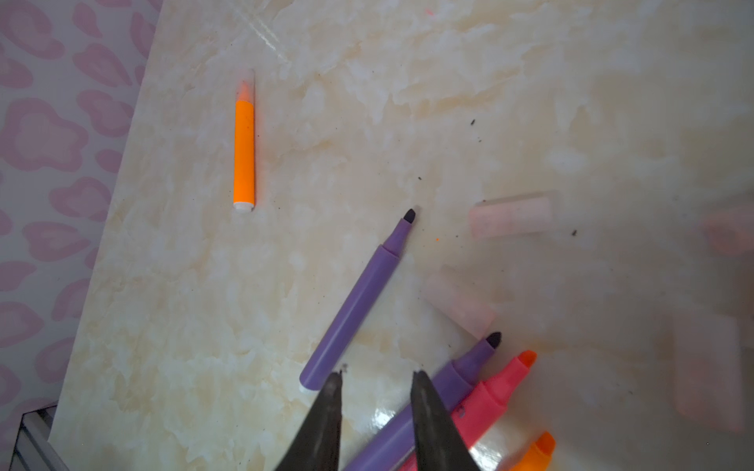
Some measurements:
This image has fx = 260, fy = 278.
Is this statement false or true: the orange pen at (244, 201) is not to the left of the pen cap at (454, 298)? false
Which way would a fan aimed from the orange pen at (244, 201) at the purple pen at (381, 267) push the air, left or right as seen by the camera? right
Sorting items by how far they are from the camera, farthest first, does the pen cap at (454, 298) come after the orange pen at (244, 201)? yes
